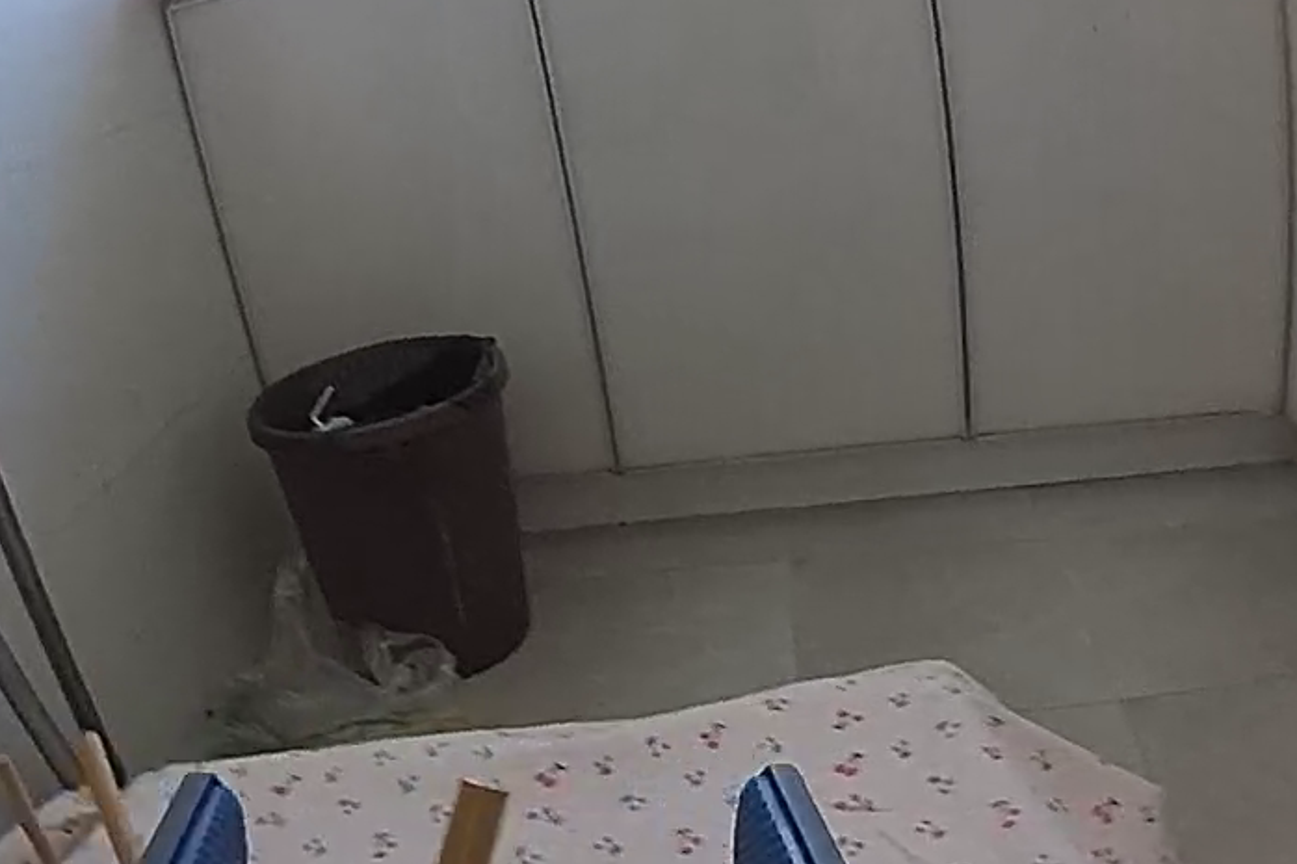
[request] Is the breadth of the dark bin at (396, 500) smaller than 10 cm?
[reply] No.
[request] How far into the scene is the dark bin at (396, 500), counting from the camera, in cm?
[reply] About 104.5 cm.
